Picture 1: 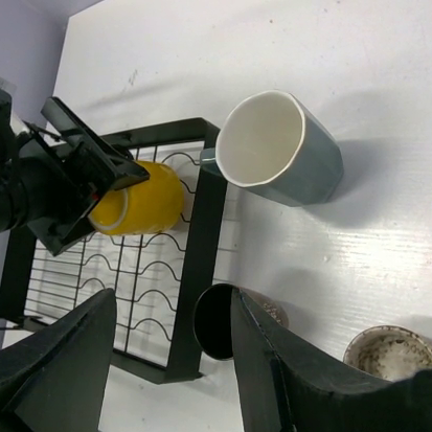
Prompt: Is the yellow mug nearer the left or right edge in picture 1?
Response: Left.

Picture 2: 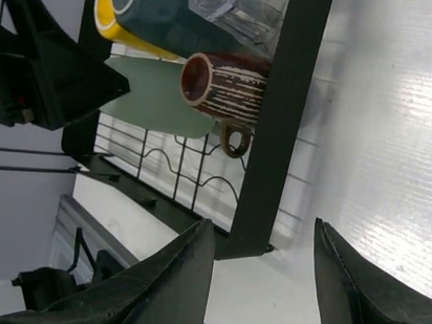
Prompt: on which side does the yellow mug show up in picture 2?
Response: Left.

